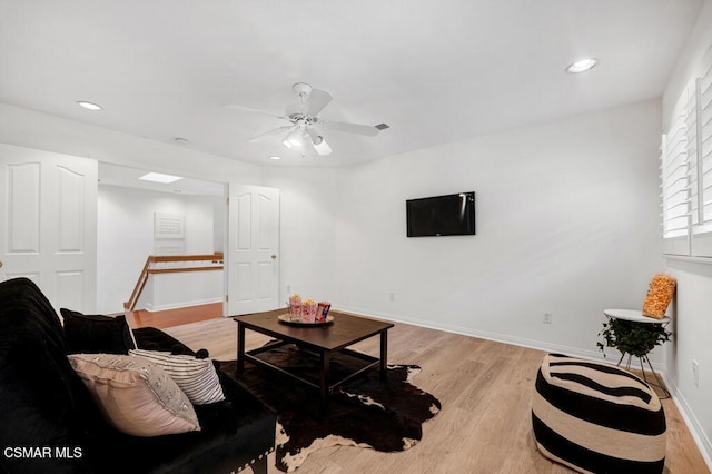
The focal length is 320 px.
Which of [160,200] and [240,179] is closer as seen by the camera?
[240,179]

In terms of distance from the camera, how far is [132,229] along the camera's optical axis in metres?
6.95

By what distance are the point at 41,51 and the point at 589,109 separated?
4.55 m

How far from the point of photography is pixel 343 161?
16.6 ft

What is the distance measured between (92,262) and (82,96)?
1.68 m

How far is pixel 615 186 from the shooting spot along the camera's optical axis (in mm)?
3035

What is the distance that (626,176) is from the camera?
299 cm

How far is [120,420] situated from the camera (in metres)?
1.00

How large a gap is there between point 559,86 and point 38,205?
4.89 metres

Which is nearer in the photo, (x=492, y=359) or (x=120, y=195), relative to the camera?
(x=492, y=359)

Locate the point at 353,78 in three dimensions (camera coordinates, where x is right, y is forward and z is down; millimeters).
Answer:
(-22, 2539, -1259)

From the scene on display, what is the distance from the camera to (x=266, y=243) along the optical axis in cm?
513

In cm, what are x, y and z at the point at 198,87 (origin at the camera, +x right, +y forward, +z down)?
(-133, 270, -126)

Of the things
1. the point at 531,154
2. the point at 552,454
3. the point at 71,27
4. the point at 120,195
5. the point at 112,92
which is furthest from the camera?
the point at 120,195

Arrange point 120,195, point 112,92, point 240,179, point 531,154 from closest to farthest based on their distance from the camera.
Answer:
point 112,92 → point 531,154 → point 240,179 → point 120,195

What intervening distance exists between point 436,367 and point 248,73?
2938mm

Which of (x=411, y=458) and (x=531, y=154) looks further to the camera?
(x=531, y=154)

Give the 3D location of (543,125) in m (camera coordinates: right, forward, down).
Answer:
(2.02, 3.45, -1.20)

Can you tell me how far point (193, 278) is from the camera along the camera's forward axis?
234 inches

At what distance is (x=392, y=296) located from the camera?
4707 mm

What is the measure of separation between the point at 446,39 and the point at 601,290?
2732 millimetres

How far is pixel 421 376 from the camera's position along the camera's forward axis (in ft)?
8.85

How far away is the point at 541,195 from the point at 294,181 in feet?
12.0
